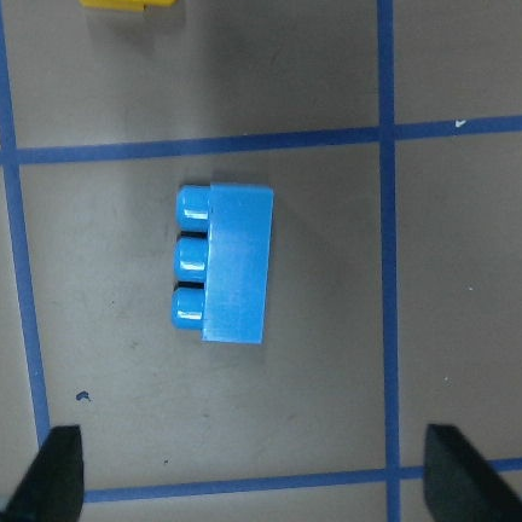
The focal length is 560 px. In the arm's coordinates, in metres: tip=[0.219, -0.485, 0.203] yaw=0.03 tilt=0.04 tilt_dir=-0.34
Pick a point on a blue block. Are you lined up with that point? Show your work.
Blue block: pixel (225, 256)
Spot straight below the gripper: (225, 291)
Error right in the image ≈ 0.000 m
Error up in the image ≈ 0.022 m
Image right, in the arm's axes = (cos(yaw), sin(yaw)) = (cos(0.03), sin(0.03)) = (1.000, 0.030)
Image up, in the arm's axes = (-sin(yaw), cos(yaw)) = (-0.030, 1.000)
Move = error right * image right + error up * image up = 0.000 * (1.000, 0.030) + 0.022 * (-0.030, 1.000) = (-0.001, 0.022) m
New position = tip + move = (0.219, -0.485) + (-0.001, 0.022) = (0.218, -0.463) m
Length of the move = sqrt((-0.001)^2 + 0.022^2) = 0.022 m
Lined up (within 0.02 m)? 0.022 >= 0.02, so no
